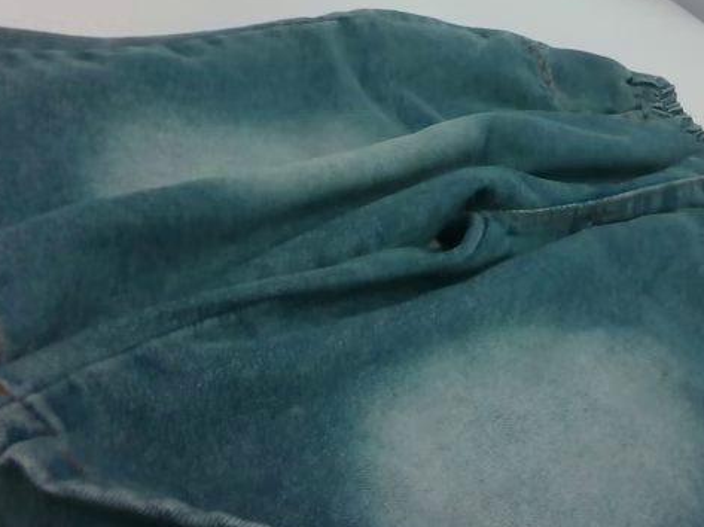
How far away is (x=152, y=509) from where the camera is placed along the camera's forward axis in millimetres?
213

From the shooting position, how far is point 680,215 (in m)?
0.43

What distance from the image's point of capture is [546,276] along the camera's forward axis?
354mm

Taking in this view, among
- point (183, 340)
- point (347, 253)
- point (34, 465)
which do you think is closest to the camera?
point (34, 465)

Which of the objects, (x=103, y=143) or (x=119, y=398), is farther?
(x=103, y=143)

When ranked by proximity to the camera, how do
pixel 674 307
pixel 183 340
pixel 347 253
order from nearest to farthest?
pixel 183 340, pixel 347 253, pixel 674 307

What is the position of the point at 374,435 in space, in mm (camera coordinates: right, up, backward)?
(6, -50, -263)

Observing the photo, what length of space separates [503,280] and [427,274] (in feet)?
0.10

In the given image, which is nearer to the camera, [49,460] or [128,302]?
[49,460]

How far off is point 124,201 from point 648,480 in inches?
7.54

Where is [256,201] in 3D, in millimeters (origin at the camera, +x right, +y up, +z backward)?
(-33, 21, -309)

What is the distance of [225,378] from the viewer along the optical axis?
0.799 ft

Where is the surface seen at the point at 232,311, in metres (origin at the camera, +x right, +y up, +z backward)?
(-0.035, -0.014, -0.268)

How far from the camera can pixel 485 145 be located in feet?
1.28

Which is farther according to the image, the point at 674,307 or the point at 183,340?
the point at 674,307

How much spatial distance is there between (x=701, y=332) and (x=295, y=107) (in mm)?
200

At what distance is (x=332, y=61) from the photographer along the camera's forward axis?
435 mm

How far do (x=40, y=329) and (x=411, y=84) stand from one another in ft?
0.88

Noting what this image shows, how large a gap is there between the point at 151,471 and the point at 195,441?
0.01 meters

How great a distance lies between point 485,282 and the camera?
12.86 inches

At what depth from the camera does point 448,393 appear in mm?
291

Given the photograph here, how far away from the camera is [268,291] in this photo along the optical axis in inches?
10.83

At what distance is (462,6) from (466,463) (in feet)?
1.40
